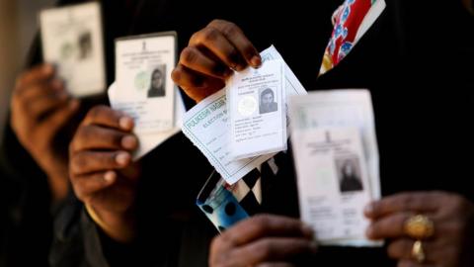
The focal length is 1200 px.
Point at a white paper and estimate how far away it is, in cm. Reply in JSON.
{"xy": [328, 165], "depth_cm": 91.5}
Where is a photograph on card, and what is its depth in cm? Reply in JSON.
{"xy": [349, 173], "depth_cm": 91.4}
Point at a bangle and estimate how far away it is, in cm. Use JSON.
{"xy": [96, 218], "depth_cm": 134.1}
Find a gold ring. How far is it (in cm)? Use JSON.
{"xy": [419, 226], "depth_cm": 88.2}
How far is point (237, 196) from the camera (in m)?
1.069
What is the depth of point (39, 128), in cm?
172.8
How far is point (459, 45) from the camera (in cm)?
109.2
